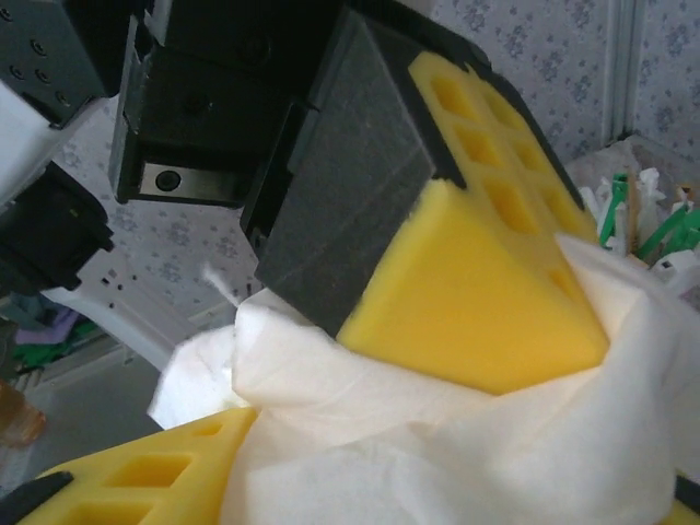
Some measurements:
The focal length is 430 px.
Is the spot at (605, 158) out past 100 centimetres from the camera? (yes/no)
No
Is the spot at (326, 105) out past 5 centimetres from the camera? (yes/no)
Yes
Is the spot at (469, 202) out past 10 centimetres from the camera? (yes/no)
No
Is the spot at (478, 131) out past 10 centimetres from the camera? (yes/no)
No
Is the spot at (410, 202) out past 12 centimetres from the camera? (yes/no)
No
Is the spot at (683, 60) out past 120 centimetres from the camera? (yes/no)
No
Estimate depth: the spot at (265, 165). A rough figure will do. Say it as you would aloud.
Eleven centimetres
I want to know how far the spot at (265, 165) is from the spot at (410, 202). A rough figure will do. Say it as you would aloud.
Five centimetres
